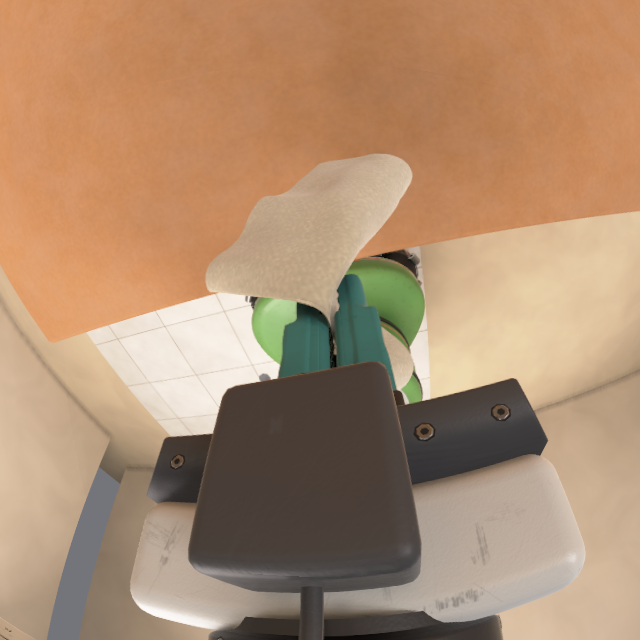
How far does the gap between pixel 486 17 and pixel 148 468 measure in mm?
2822

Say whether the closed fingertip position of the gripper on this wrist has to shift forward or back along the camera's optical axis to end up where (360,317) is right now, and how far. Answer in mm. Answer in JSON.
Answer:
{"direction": "back", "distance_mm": 40}

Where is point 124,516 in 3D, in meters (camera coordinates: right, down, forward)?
(-1.418, 1.426, 1.775)

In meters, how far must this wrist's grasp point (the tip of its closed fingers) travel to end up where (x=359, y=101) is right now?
0.204

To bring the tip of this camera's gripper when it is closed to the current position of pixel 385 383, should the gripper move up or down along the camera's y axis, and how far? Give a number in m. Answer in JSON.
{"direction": "down", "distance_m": 0.019}

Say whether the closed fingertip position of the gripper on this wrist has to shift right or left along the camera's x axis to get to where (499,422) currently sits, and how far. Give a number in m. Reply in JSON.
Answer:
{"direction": "right", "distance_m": 0.031}

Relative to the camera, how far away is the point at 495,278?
1168 mm

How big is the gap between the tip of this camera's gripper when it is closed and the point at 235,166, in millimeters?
200

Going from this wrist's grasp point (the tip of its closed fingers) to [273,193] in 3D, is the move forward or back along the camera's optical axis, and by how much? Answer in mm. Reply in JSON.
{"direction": "forward", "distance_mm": 136}

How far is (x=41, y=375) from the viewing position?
142.4cm

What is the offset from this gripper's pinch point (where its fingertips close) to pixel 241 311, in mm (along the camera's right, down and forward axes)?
(-315, -25, 1098)

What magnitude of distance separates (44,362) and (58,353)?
208 mm

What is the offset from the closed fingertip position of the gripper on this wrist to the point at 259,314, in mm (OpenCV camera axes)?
(-186, -8, 798)

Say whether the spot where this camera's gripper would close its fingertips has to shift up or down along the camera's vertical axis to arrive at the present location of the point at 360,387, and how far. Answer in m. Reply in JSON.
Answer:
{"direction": "down", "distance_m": 0.019}

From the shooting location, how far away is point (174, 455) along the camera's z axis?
7.5cm

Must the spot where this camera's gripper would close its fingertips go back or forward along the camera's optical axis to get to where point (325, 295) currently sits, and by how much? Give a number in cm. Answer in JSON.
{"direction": "back", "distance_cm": 3.8}

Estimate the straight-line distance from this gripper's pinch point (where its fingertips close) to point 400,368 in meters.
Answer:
0.053

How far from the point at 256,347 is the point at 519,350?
1.252 meters

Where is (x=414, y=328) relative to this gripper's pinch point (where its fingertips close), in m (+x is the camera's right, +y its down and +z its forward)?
(0.286, 0.035, 0.828)

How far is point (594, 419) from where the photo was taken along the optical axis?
4.834 feet
